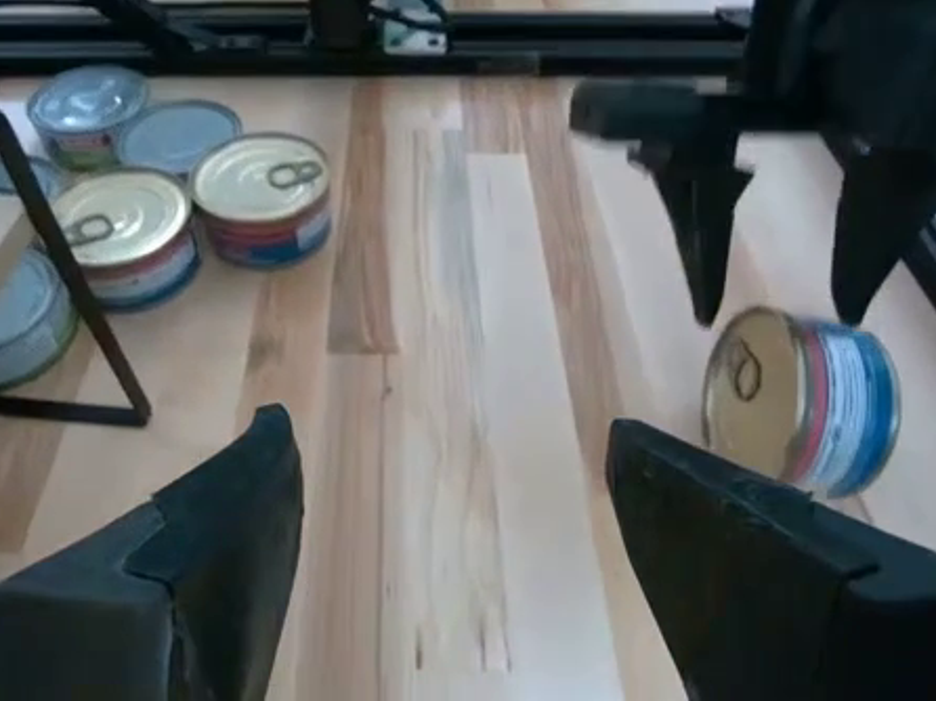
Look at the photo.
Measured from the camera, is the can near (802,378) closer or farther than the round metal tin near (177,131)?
closer
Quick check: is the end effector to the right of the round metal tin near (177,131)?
yes
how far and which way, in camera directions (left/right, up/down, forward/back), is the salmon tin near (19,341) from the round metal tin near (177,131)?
4.4 cm left, 14.0 cm down and 11.3 cm back
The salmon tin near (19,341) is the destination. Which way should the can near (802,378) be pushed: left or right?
left
